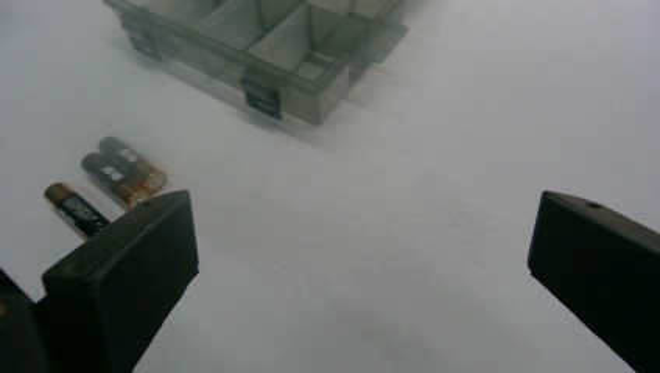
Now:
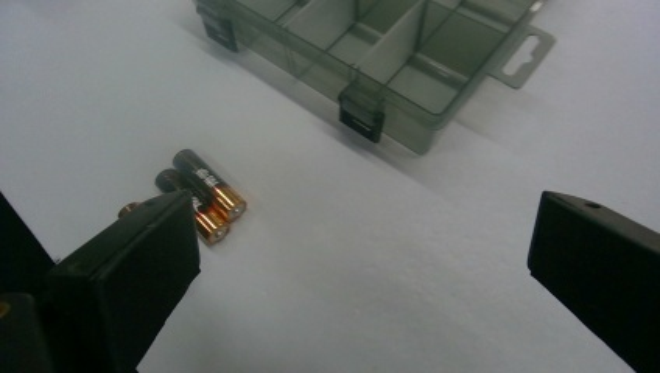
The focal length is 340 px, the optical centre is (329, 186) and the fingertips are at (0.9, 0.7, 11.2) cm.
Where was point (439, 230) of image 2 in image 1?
[333, 182]
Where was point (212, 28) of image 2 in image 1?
[137, 41]
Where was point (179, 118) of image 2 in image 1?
[106, 115]
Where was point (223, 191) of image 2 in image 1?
[143, 165]
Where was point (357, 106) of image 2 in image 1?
[255, 86]
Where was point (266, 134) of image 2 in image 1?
[186, 122]
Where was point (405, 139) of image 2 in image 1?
[302, 114]
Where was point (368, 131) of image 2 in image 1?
[271, 110]
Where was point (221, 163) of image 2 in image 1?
[144, 147]
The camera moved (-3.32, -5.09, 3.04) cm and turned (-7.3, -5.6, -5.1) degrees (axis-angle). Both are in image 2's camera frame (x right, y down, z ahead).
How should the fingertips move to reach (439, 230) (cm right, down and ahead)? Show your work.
In image 1: (333, 182)
Lens distortion: small
Without the rotation = (333, 182) rotated by (7.3, 5.6, 5.1) degrees = (369, 140)
Parallax in y = 140 - 230 = -90 px
Pixels from centre = 140 - 186 = -46 px
Depth = (focal length · move down - pixels from centre · move ahead) / parallax = (340 · (-5.09) - (-46) · 3.04) / (-90) = (-1730.6 - (-139.84)) / (-90) = -1590.76 / (-90) = 17.7 cm
Right of the camera = (x - centre x) · depth / focal length = (439 - 329) · 17.7 / 340 = 5.7 cm
Down from the camera = (y - centre y) · depth / focal length = (230 - 186) · 17.7 / 340 = 2.3 cm
From the fingertips = (right, down, depth) - fingertips = (5.7, 2.3, 17.7) - (0.9, 0.7, 11.2) = (4.8, 1.6, 6.5) cm
Between the fingers? no
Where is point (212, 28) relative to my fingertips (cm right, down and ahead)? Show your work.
In image 1: (137, 41)
Lens distortion: small
Without the rotation = (137, 41) rotated by (7.3, 5.6, 5.1) degrees = (183, -21)
Parallax in y = -21 - 28 = -49 px
Pixels from centre = -21 - 186 = -207 px
Depth = (focal length · move down - pixels from centre · move ahead) / parallax = (340 · (-5.09) - (-207) · 3.04) / (-49) = (-1730.6 - (-629.28)) / (-49) = -1101.32 / (-49) = 22.5 cm
Right of the camera = (x - centre x) · depth / focal length = (212 - 329) · 22.5 / 340 = -7.7 cm
Down from the camera = (y - centre y) · depth / focal length = (28 - 186) · 22.5 / 340 = -10.5 cm
From the fingertips = (right, down, depth) - fingertips = (-7.7, -10.5, 22.5) - (0.9, 0.7, 11.2) = (-8.6, -11.2, 11.3) cm
Between the fingers? no
